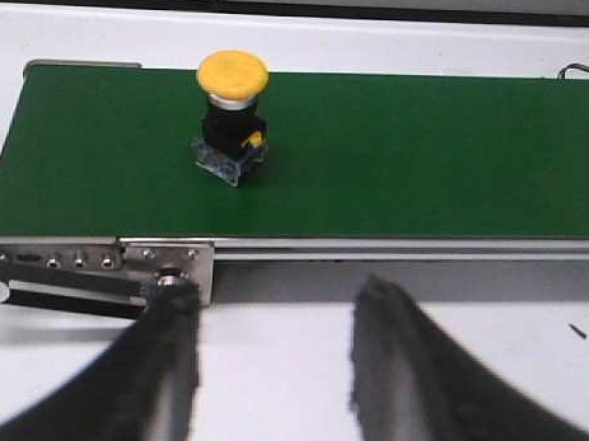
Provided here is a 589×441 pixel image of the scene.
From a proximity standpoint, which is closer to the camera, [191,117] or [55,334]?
[55,334]

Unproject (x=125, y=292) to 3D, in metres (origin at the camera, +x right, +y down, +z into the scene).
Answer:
(-0.093, 0.039, 0.345)

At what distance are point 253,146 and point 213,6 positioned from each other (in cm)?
29.5

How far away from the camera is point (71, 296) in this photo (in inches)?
13.92

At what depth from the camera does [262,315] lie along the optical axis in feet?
1.33

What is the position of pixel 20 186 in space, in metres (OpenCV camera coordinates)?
(-0.157, -0.020, 0.359)

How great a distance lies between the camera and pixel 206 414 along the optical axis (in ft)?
1.19

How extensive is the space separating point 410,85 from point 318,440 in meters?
0.25

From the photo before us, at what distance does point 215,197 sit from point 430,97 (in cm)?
18.0

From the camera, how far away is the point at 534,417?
7.2 centimetres

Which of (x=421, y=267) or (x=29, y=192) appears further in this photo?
(x=421, y=267)

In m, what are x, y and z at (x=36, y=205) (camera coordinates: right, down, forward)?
(-0.145, -0.009, 0.352)

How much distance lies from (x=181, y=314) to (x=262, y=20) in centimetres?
33.4

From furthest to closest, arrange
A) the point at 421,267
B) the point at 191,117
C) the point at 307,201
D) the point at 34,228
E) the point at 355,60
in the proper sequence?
1. the point at 355,60
2. the point at 421,267
3. the point at 191,117
4. the point at 307,201
5. the point at 34,228

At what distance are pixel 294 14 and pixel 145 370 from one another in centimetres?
56.9

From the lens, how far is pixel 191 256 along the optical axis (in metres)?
0.35

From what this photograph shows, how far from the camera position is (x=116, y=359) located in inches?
3.31

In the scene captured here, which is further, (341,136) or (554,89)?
(554,89)

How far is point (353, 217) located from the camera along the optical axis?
1.218ft

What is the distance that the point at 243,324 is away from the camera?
400mm

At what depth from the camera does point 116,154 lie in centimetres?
38.3

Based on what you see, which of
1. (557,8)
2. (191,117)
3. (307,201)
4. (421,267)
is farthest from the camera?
(557,8)
